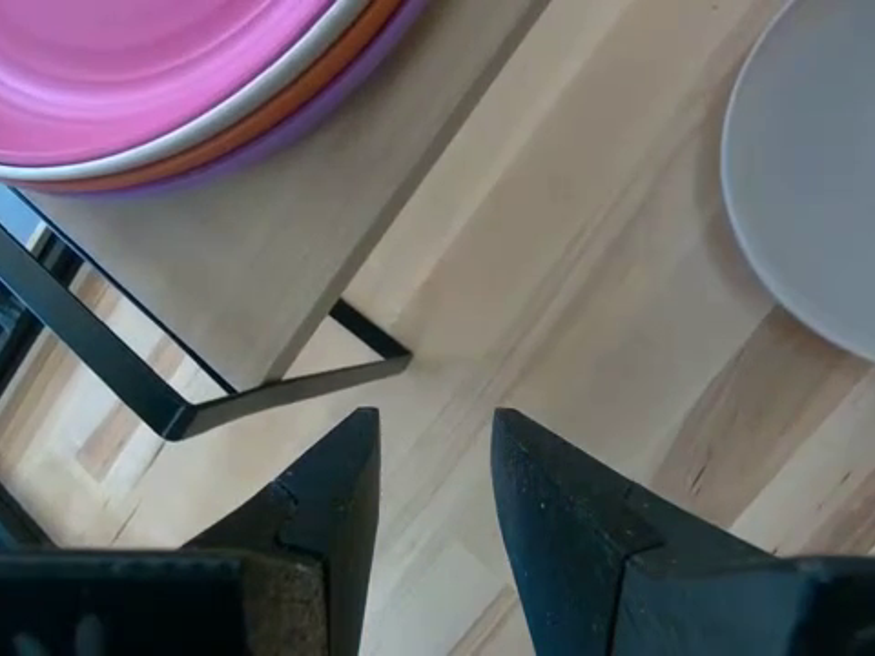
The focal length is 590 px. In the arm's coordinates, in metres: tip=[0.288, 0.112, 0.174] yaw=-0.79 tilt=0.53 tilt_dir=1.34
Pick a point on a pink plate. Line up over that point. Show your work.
Pink plate: at (35, 82)
Going straight down, the gripper lands at: (527, 407)
Error right in the picture ~ -0.099 m
Error up in the picture ~ 0.083 m
Picture right, in the arm's axes = (cos(yaw), sin(yaw)) = (cos(-0.79), sin(-0.79)) = (0.704, -0.710)
Picture up, in the arm's axes = (-sin(yaw), cos(yaw)) = (0.710, 0.704)
Move = error right * picture right + error up * picture up = -0.099 * (0.704, -0.710) + 0.083 * (0.710, 0.704) = (-0.011, 0.129) m
Goal = tip + move = (0.288, 0.112) + (-0.011, 0.129) = (0.277, 0.241) m
Length of the move = sqrt((-0.011)**2 + 0.129**2) = 0.129 m
Already lined up (within 0.02 m)? 0.129 >= 0.02, so no
